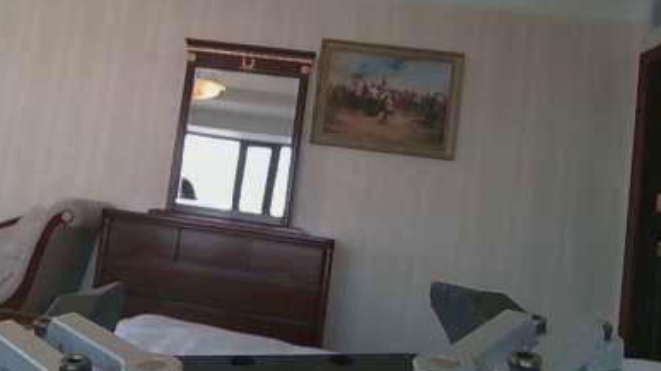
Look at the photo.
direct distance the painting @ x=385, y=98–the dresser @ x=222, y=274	1.3 m
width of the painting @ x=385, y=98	0.8 m
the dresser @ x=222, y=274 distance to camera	3.2 m
